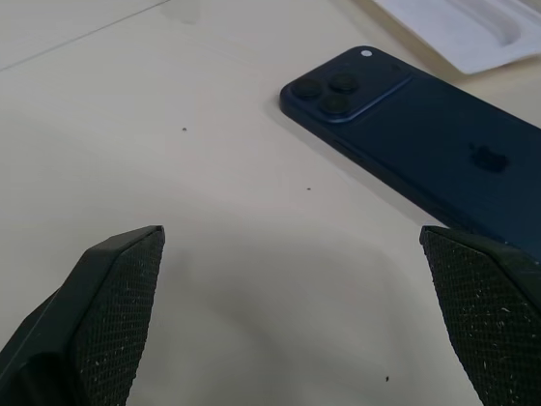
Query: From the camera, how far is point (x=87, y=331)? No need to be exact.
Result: around 59 mm
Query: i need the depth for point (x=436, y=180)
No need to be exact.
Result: around 167 mm
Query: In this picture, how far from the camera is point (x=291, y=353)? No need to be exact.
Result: around 114 mm
